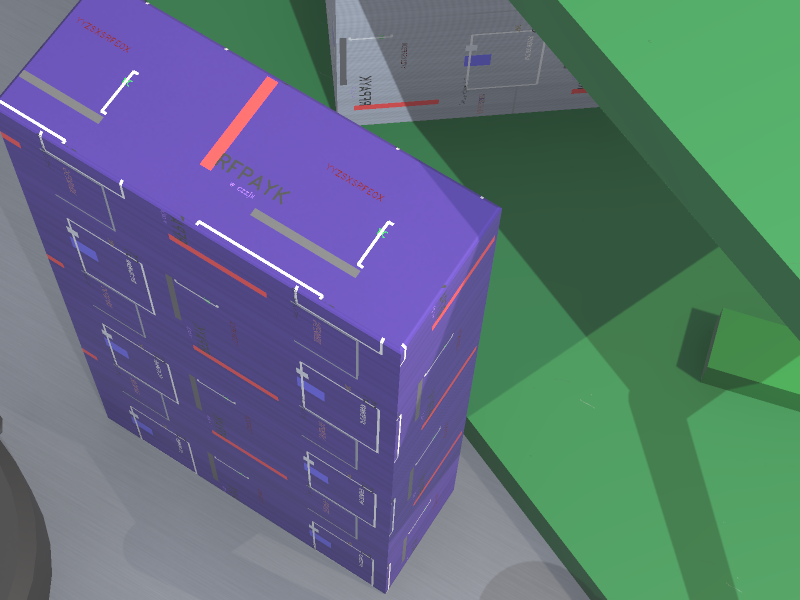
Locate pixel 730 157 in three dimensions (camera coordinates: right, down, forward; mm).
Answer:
(54, -23, 301)

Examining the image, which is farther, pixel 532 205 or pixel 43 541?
pixel 532 205

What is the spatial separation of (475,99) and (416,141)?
0.074ft

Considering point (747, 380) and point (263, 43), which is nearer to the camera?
point (747, 380)

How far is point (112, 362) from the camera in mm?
478

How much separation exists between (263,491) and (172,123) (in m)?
0.164

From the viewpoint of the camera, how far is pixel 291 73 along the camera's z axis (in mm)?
565

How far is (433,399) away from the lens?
1.337 ft

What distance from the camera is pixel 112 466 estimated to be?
0.531 metres

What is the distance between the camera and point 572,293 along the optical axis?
0.538 m

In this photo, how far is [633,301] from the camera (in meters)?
0.538

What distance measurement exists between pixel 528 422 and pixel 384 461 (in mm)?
120

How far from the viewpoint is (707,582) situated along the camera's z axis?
1.658ft

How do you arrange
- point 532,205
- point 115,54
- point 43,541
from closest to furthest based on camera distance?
point 115,54 → point 43,541 → point 532,205

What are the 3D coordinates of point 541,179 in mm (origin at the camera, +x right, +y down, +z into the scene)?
(43, -36, 553)

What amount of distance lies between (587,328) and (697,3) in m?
0.229

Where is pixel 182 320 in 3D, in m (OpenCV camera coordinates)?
(-0.049, 0.005, 0.409)

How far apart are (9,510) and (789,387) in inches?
8.58

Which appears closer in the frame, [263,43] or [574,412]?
[574,412]

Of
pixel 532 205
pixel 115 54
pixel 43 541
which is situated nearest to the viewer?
pixel 115 54

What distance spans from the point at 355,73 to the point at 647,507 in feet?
0.489

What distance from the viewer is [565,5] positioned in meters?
0.312

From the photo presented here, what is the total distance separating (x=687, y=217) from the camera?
0.549 m
